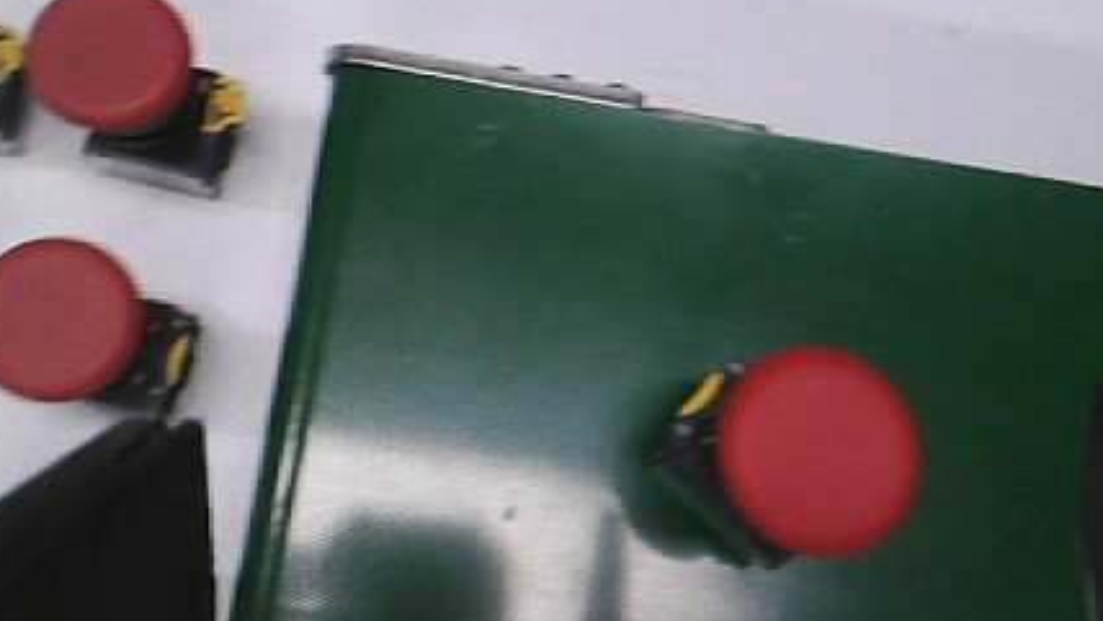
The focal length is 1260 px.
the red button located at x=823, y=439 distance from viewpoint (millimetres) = 222
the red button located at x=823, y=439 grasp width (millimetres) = 35
